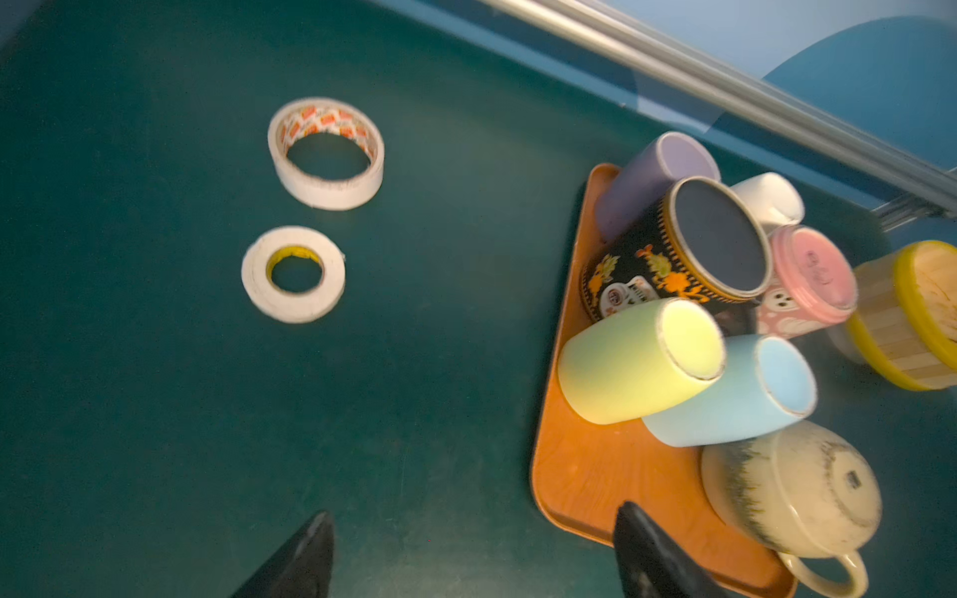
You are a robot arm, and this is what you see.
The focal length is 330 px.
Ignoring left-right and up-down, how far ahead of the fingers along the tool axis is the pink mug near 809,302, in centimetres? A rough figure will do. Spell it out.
Twenty centimetres.
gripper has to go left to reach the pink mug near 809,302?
No.
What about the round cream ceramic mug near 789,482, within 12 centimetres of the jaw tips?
No.
